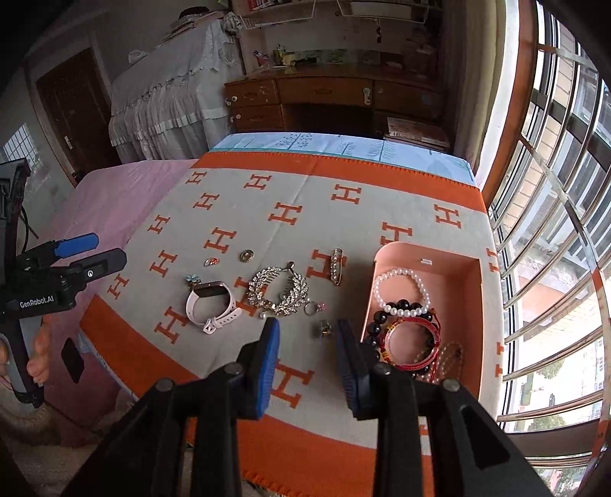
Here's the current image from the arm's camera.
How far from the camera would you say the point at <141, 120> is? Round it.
The camera is 48 in from the point at <141, 120>.
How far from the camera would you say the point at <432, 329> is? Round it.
The camera is 8 in from the point at <432, 329>.
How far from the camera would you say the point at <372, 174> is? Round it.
The camera is 16 in from the point at <372, 174>.
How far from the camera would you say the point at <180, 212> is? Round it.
The camera is 16 in from the point at <180, 212>.
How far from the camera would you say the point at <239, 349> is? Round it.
The camera is 10 in from the point at <239, 349>.
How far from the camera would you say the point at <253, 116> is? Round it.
The camera is 46 in from the point at <253, 116>.
